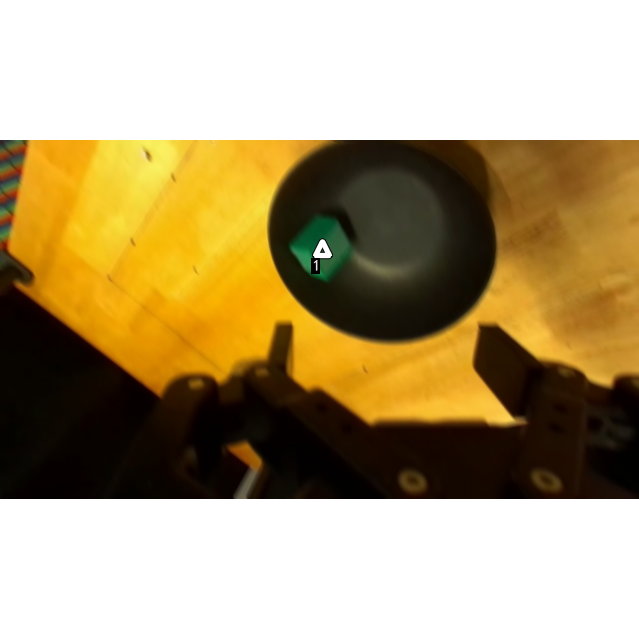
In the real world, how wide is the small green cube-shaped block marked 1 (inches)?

2

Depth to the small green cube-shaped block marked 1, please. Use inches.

12

